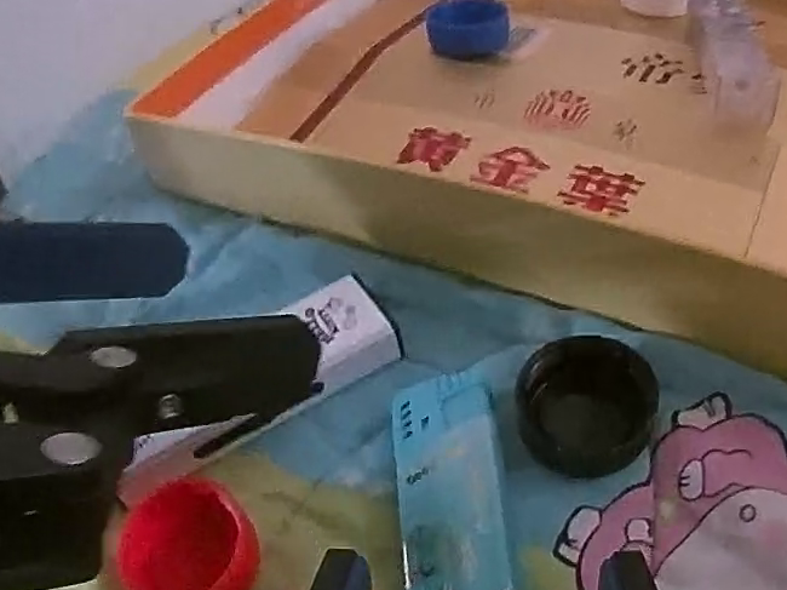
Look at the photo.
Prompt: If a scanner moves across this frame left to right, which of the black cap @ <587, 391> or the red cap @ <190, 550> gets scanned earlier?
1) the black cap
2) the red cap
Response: 2

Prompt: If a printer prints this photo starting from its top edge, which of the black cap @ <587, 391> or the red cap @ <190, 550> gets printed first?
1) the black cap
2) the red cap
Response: 1

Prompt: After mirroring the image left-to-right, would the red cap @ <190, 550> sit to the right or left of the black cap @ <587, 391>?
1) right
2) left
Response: 1

